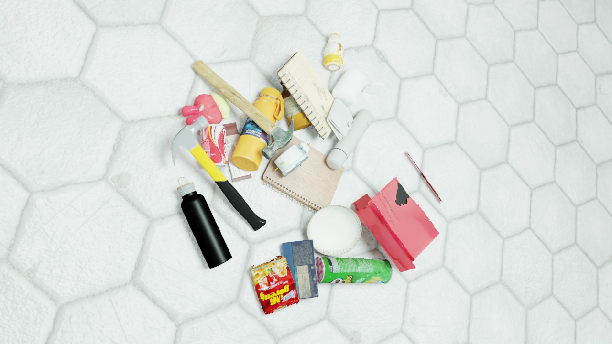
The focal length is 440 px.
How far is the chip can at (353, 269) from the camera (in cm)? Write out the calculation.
Edge pixels: (315, 269), (391, 271)
Actual span parallel to the image plane ~ 21.0 cm
Span in pixels = sqrt((391 - 315)**2 + (271 - 269)**2) = 76 px
Distance = focal length * actual span / span in pixels = 440 * 21.0 / 76 = 121.6 cm
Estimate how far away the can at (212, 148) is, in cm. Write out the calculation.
Edge pixels: (216, 124), (218, 166)
Actual span parallel to the image plane ~ 10.8 cm
Span in pixels = sqrt((218 - 216)**2 + (166 - 124)**2) = 42 px
Distance = focal length * actual span / span in pixels = 440 * 10.8 / 42 = 113.1 cm
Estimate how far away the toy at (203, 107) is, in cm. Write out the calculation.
Edge pixels: (181, 110), (230, 107)
Actual span parallel to the image plane ~ 12.6 cm
Span in pixels = sqrt((230 - 181)**2 + (110 - 107)**2) = 49 px
Distance = focal length * actual span / span in pixels = 440 * 12.6 / 49 = 113.1 cm
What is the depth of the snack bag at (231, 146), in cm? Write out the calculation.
Edge pixels: (225, 124), (242, 180)
Actual span parallel to the image plane ~ 15.6 cm
Span in pixels = sqrt((242 - 225)**2 + (180 - 124)**2) = 59 px
Distance = focal length * actual span / span in pixels = 440 * 15.6 / 59 = 116.3 cm
